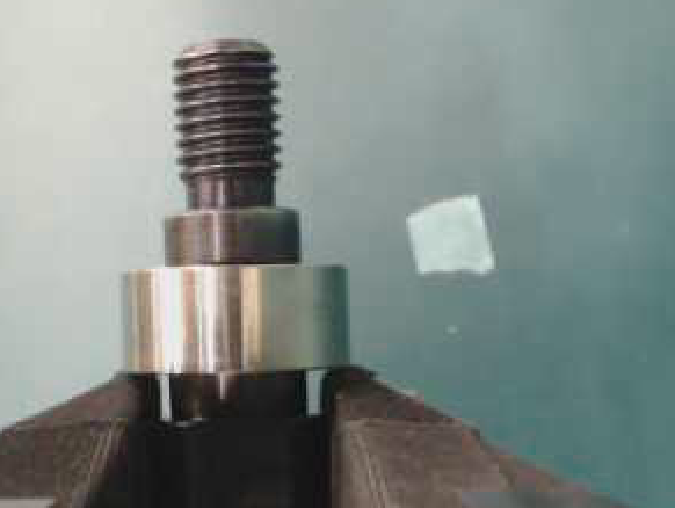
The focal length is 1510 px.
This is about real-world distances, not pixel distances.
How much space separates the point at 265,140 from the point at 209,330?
0.070ft

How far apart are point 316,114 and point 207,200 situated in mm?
75

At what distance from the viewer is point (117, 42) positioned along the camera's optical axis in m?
0.231

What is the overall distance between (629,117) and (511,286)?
0.094ft

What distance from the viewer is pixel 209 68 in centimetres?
14.8

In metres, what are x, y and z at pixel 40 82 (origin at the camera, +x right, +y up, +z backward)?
(-0.046, 0.026, -0.232)

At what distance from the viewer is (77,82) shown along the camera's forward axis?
0.757ft

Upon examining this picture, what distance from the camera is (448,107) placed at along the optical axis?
218 millimetres

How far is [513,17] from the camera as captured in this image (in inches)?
8.66

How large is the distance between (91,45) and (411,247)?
0.198 ft

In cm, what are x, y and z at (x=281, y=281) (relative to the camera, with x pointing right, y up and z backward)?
(-0.5, -0.3, -14.3)

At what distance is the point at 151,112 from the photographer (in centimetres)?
22.7

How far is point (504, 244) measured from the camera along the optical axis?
211 millimetres

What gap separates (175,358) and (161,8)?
0.337 ft

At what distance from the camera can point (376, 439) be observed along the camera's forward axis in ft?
0.379

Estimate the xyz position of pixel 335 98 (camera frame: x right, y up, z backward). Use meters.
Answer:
(0.000, 0.023, -0.222)

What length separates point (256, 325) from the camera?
0.463ft

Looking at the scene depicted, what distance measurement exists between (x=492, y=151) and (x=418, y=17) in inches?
0.94
